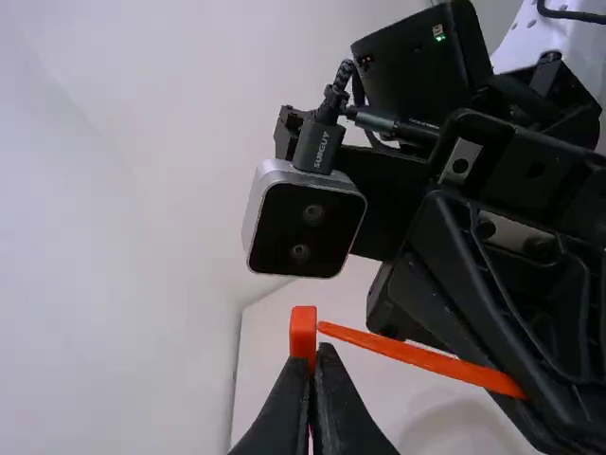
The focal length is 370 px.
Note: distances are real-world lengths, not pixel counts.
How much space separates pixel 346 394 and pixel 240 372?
0.80 metres

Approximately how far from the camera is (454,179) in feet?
0.47

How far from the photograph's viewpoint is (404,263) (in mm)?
140

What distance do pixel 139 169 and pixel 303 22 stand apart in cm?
49.2

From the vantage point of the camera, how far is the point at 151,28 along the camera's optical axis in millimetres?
756

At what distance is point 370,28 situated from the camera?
806 mm

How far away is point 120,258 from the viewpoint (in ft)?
2.23

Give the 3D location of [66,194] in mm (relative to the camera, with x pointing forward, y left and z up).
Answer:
(632, 422, 63)

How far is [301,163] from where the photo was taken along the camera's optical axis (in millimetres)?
137

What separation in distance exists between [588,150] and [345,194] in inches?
3.50

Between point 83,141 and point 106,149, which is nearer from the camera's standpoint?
point 83,141

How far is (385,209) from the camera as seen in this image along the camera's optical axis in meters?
0.16

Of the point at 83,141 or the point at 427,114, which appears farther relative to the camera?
the point at 83,141

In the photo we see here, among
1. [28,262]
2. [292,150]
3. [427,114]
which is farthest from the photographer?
[28,262]

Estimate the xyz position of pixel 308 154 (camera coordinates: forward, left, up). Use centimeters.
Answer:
(13.6, 0.1, 2.8)

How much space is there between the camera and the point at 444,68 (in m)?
0.19

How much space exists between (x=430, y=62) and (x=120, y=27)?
787 millimetres

